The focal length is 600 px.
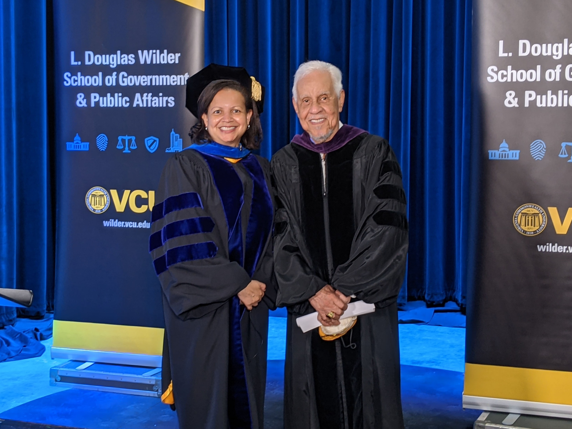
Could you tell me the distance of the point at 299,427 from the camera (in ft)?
8.27

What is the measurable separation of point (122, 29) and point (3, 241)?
115 inches

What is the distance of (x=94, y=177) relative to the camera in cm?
360

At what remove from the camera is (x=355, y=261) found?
243 cm

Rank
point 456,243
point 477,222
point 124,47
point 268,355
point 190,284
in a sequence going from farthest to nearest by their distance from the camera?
point 456,243, point 268,355, point 124,47, point 477,222, point 190,284

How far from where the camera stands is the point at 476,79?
2.89 m

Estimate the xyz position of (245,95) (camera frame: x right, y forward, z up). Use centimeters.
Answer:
(-17, 254, 50)

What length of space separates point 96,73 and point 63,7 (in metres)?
0.46

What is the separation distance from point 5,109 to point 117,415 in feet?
11.6

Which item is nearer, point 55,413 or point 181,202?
point 181,202

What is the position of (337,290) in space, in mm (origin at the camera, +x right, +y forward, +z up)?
(206, 2436, -308)

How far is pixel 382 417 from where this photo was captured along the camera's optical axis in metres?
2.46

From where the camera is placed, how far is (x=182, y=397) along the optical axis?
2448mm

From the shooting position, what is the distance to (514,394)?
2.91m

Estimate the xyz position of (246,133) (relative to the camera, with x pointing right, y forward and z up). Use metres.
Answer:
(-0.17, 2.61, 0.35)

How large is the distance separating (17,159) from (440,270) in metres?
4.13

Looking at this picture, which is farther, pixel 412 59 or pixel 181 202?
pixel 412 59

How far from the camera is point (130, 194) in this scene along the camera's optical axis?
3521 millimetres

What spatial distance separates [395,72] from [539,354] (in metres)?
3.38

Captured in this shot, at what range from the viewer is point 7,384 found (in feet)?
13.5

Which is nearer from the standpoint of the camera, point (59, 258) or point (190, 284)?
point (190, 284)

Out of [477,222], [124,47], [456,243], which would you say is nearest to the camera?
[477,222]

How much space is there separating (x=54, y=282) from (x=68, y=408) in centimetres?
295
